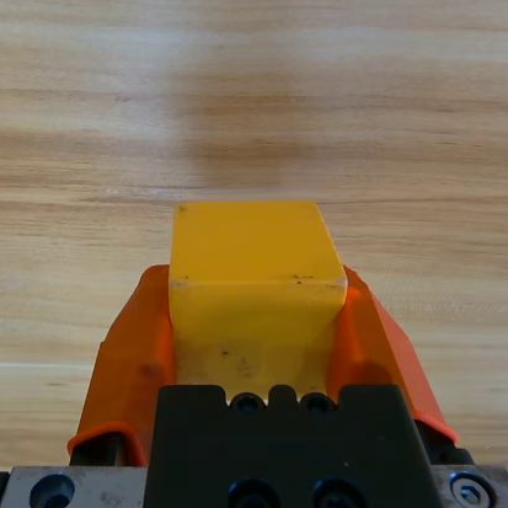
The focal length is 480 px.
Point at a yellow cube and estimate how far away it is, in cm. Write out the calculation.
Position in the image: (258, 281)
Edges: (170, 299), (343, 299)
Span in the image = 343 - 170 = 173 px
Real span: about 4.2 cm
Depth = focal length * real span / span in the image = 480 * 4.2 / 173 = 11.7 cm
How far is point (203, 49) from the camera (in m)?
0.164
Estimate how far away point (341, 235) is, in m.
0.205
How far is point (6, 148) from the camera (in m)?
0.183
